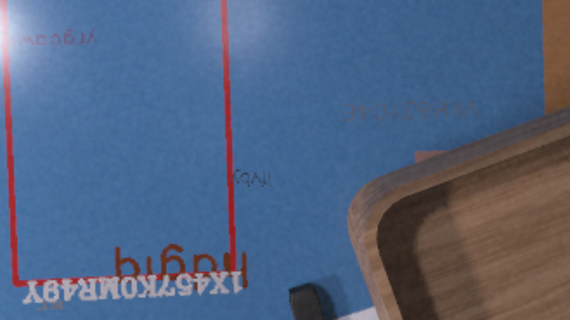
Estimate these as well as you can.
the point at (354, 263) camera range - 26 cm
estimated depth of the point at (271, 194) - 26 cm
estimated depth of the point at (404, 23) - 26 cm
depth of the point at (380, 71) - 26 cm
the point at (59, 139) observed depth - 24 cm
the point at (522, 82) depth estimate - 26 cm
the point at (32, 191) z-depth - 25 cm
